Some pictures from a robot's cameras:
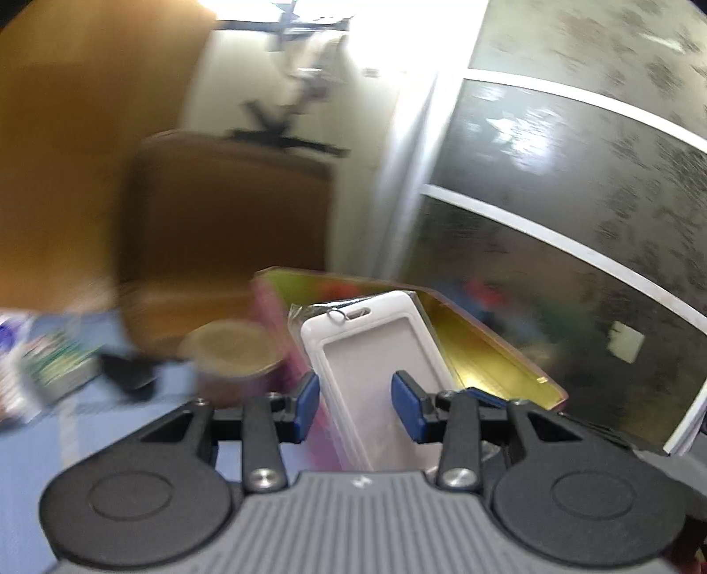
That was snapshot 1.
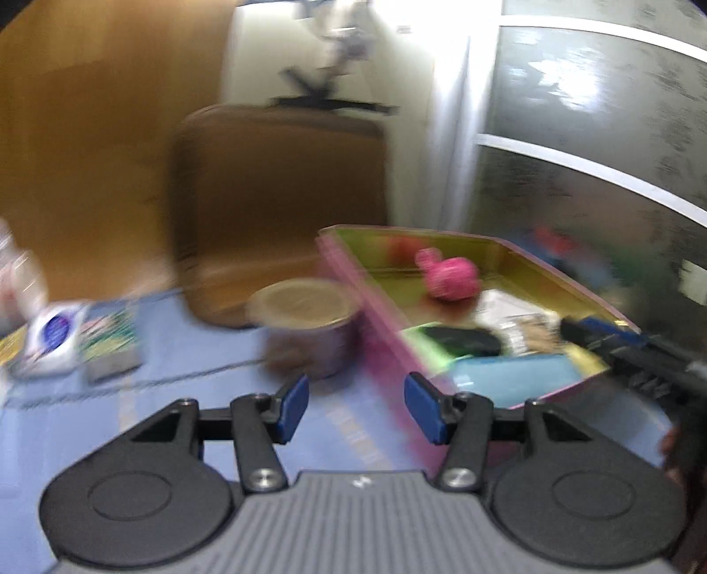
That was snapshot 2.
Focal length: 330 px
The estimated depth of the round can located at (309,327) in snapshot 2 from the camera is 243 mm.
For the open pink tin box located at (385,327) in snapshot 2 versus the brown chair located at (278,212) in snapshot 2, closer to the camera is the open pink tin box.
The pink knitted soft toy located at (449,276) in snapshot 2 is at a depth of 400 mm.
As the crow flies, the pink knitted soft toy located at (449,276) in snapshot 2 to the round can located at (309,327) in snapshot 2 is 223 mm.
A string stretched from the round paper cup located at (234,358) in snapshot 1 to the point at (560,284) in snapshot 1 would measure 498 mm.
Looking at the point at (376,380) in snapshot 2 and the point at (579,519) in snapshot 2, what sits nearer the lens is the point at (579,519) in snapshot 2.
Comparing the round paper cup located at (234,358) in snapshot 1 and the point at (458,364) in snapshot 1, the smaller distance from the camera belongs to the round paper cup located at (234,358) in snapshot 1.
